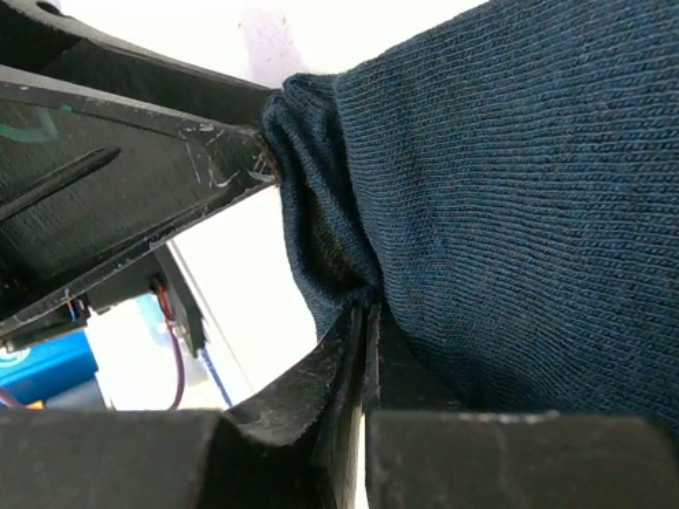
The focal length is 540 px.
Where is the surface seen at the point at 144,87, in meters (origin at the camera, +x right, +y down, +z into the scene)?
(-0.055, -0.047, 0.156)

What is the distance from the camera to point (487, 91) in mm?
86

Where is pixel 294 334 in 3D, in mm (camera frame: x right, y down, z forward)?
(-19, 34, 237)

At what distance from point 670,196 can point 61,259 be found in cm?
13.7

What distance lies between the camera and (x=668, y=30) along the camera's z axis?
58mm

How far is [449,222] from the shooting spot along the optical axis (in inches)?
4.12

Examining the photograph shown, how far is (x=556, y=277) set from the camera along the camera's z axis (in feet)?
0.271

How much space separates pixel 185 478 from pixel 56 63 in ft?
0.517

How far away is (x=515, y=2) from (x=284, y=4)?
0.276 feet

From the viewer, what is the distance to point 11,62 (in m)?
0.158

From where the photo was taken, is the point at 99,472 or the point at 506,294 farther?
the point at 506,294

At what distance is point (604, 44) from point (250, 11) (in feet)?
0.409

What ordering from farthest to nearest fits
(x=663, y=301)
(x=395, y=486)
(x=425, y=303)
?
(x=425, y=303) > (x=663, y=301) > (x=395, y=486)

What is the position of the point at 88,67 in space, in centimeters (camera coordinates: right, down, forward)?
(-7.0, -5.2, 15.6)

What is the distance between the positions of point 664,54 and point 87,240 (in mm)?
130

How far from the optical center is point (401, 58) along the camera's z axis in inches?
3.90

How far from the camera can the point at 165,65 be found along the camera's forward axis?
0.153 meters

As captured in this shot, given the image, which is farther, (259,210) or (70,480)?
(259,210)

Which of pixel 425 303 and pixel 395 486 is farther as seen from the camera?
pixel 425 303

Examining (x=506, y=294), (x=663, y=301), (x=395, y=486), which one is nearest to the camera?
(x=395, y=486)

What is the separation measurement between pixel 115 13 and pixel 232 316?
0.192 metres

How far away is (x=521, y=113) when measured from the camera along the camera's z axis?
8.1 centimetres

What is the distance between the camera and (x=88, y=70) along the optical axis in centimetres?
15.6
